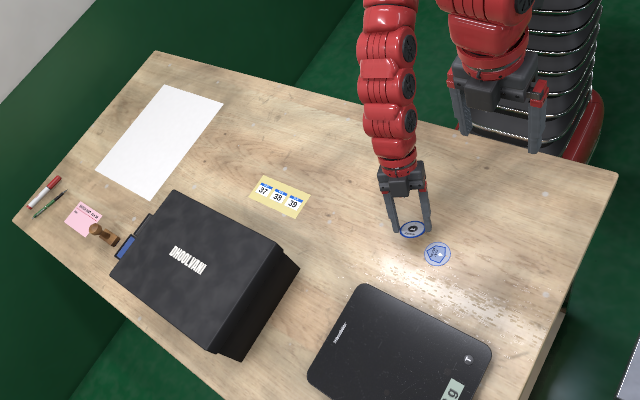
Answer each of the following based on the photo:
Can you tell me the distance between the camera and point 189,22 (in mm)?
1910

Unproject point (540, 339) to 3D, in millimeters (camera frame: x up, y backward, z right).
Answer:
(-237, -795, 374)

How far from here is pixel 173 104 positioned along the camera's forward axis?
1.491 m

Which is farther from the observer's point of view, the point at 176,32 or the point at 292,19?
the point at 292,19

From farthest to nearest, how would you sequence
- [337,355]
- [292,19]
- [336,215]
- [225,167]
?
[292,19], [225,167], [336,215], [337,355]

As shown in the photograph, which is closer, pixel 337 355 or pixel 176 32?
pixel 337 355

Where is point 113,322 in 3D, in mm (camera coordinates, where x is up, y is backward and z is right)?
(-552, -2111, -931)

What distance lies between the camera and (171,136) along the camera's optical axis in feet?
4.644

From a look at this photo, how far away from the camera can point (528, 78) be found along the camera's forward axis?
488 millimetres

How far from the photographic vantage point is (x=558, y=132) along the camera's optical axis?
57.92 inches

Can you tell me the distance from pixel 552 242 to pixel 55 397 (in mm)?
2077

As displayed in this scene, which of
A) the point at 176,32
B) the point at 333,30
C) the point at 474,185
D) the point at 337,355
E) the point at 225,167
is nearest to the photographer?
the point at 337,355

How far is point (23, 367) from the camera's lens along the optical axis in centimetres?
183.9

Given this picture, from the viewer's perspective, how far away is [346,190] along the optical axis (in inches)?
42.86

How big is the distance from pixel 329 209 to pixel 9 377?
1.568 meters

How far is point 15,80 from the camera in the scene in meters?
1.494

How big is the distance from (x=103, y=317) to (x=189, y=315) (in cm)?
137.5

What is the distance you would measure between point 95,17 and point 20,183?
0.626m

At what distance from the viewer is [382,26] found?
0.717 meters

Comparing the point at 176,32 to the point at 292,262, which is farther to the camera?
the point at 176,32

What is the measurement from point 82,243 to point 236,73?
67.3 cm

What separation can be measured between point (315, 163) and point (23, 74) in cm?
105.1

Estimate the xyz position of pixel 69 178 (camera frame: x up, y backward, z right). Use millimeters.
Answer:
(69, -1496, -800)
